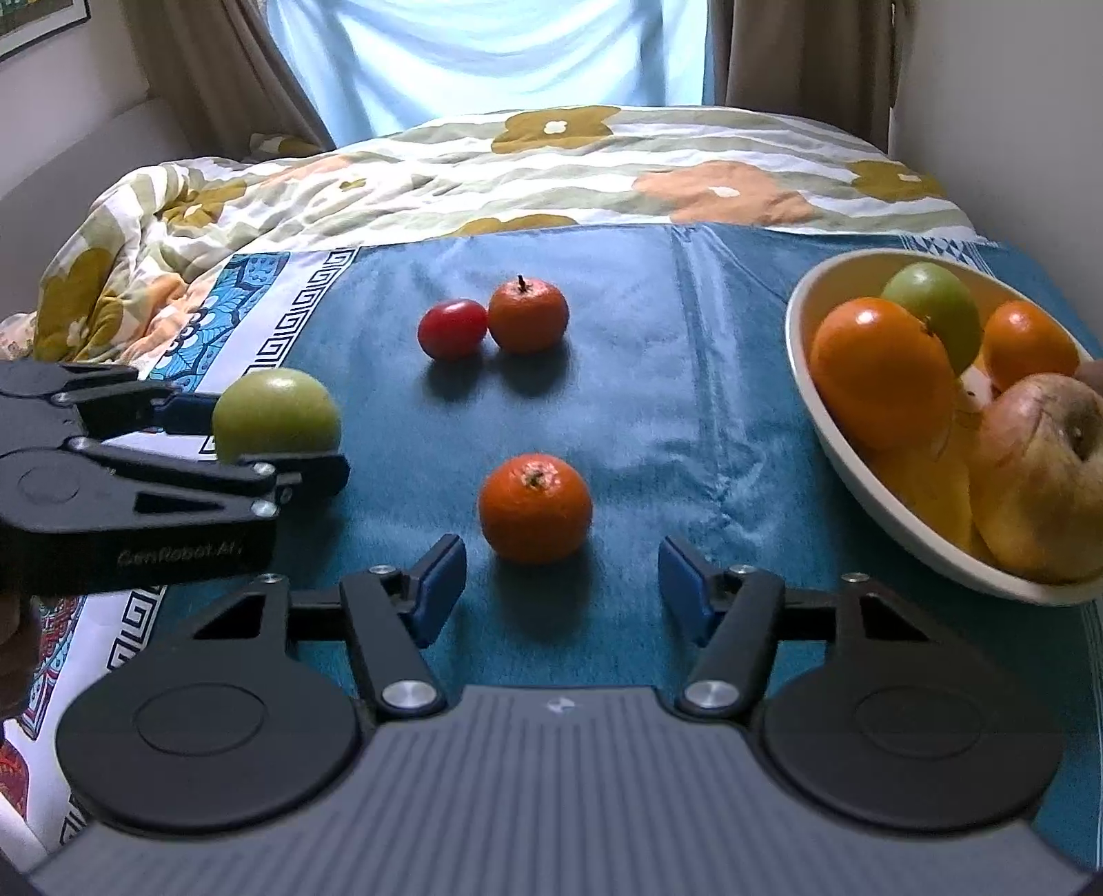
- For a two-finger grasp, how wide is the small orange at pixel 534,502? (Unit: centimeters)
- roughly 3.6 cm
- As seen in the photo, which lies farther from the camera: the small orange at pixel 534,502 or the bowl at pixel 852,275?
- The bowl is deeper.
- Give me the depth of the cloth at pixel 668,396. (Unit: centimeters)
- 21.6 cm or so.
